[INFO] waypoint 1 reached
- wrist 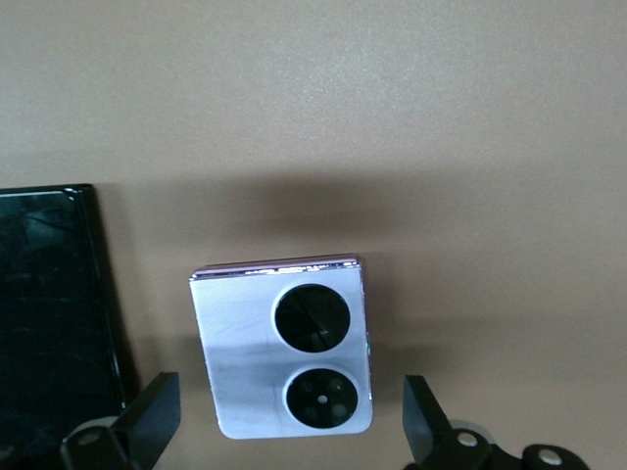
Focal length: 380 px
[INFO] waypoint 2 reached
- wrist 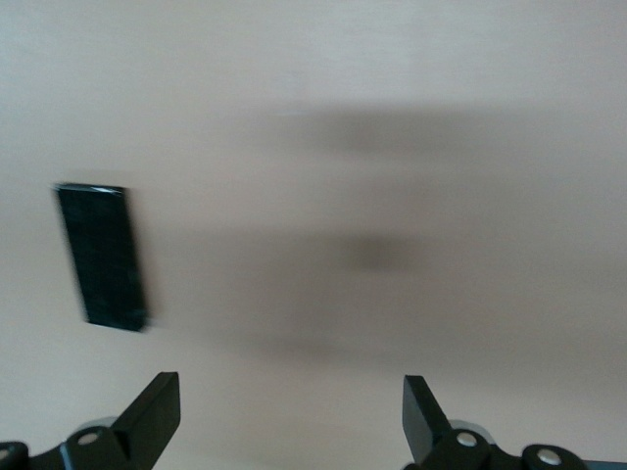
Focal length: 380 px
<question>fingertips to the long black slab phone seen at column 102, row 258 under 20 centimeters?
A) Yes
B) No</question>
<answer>B</answer>
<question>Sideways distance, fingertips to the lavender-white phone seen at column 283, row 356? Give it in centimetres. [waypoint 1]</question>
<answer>Left by 0.4 centimeters</answer>
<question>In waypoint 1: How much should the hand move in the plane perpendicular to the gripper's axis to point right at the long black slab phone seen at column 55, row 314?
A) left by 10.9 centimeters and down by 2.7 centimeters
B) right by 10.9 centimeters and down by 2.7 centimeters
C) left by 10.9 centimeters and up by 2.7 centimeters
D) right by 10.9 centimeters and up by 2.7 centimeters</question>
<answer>C</answer>
